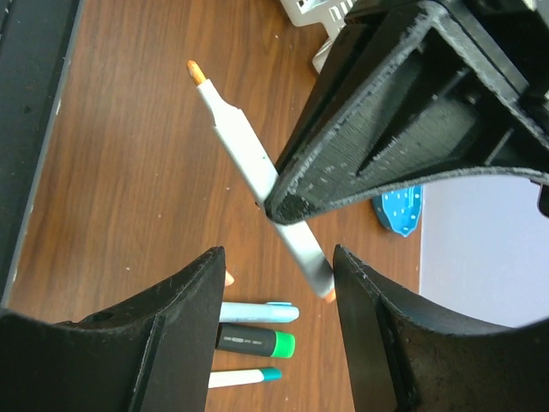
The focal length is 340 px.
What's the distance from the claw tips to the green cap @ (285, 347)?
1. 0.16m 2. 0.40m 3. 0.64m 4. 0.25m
4

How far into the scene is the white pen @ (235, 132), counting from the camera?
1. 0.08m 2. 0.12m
2

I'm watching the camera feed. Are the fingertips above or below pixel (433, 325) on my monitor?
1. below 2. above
2

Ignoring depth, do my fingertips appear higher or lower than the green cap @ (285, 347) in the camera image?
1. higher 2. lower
1

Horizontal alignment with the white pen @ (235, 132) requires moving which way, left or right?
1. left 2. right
1

